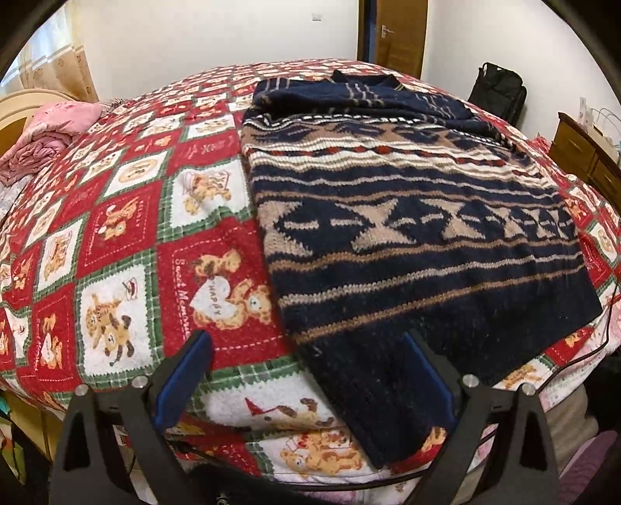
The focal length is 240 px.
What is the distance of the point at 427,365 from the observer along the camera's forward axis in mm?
78

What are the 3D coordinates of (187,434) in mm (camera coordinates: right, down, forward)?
(-75, 110, 111)

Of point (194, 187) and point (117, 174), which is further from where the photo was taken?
point (117, 174)

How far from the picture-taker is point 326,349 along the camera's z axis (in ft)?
0.353

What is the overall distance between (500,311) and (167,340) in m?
0.216

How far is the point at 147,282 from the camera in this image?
13.2 centimetres

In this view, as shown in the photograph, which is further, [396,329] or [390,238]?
[390,238]

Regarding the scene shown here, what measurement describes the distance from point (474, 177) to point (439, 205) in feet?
0.275

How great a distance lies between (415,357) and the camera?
0.290 ft

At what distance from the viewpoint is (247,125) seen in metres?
0.215

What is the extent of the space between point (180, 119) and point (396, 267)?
17.61 inches

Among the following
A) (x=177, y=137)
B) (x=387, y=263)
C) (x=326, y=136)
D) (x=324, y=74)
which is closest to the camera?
(x=387, y=263)

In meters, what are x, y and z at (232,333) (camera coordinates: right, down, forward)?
(-0.039, 0.037, 0.121)

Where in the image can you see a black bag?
(500, 93)

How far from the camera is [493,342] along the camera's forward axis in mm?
115

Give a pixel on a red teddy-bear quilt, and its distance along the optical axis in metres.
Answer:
[128,241], 0.150 metres

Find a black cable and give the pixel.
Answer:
(587,355)

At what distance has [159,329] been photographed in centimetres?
11.8

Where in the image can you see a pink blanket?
(50, 132)

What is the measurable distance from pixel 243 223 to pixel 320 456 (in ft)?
0.504

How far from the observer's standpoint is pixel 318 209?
143mm
